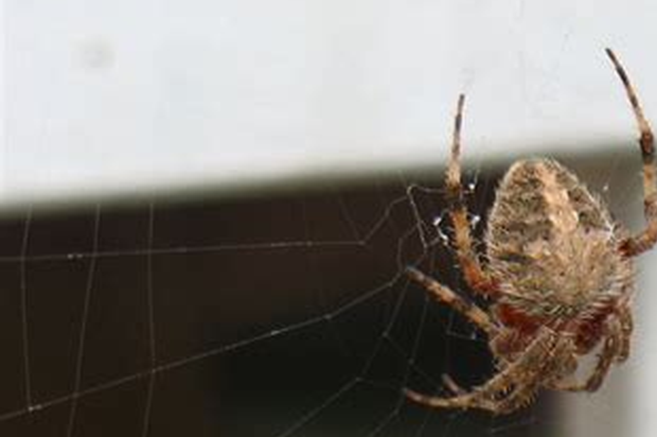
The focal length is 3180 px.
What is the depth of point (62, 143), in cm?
18.3
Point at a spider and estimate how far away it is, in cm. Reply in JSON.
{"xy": [545, 274], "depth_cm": 25.1}
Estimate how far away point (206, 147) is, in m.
0.185
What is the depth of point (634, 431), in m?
0.203
